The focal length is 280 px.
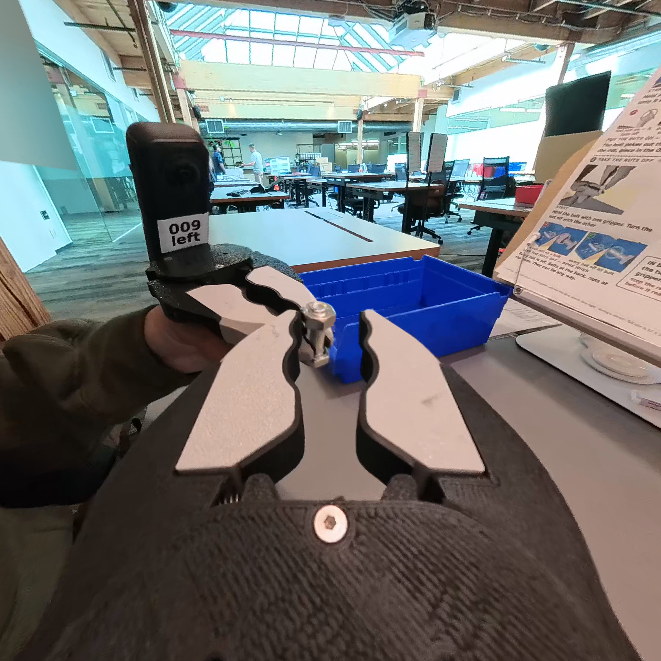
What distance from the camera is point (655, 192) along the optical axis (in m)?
0.308

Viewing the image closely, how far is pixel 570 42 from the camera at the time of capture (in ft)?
16.282

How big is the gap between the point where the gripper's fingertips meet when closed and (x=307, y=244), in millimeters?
850

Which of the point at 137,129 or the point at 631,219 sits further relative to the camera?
the point at 631,219

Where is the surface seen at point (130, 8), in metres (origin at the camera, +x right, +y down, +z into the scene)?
(-2.473, -3.988, 3.438)

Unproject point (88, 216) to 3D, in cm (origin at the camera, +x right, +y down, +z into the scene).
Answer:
(-398.5, -188.9, 457.6)

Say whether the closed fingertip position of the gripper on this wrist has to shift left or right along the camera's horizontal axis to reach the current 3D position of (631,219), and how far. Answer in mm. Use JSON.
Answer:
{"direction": "right", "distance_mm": 347}

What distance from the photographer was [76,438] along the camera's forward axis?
0.822ft

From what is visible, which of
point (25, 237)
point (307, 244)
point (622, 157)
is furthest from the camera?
point (25, 237)

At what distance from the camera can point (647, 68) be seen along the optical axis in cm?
474.9

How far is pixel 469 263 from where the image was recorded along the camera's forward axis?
3123mm

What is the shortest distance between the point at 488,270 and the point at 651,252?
2.353 metres

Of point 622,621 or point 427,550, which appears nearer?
point 427,550

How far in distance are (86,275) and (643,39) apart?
30.178 feet

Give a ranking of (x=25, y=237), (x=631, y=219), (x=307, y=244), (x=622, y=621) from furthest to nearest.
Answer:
(x=25, y=237), (x=307, y=244), (x=631, y=219), (x=622, y=621)

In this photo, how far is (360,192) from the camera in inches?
150.63

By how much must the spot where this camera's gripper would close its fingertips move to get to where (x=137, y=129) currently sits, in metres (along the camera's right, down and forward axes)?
(-0.110, -0.107, 0.014)

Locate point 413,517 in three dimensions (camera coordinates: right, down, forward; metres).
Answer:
(0.015, 0.034, 0.051)

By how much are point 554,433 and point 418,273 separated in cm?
36.6

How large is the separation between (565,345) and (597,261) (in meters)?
0.171

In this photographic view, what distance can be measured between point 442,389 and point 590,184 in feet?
1.536

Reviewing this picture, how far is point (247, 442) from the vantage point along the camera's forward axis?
68mm

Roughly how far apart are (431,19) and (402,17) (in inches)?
15.63

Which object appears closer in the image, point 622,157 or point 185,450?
point 185,450

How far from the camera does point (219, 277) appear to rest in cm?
20.0

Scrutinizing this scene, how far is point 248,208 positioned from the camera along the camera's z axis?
2963mm

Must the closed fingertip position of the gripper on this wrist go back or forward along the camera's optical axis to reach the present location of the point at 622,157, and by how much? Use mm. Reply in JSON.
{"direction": "forward", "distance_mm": 198}
